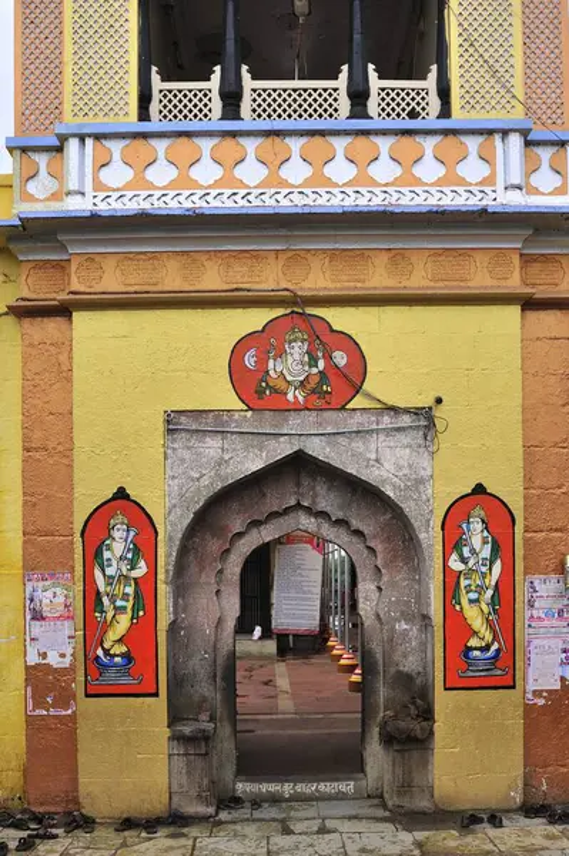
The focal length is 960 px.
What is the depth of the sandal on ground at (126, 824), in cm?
669.9
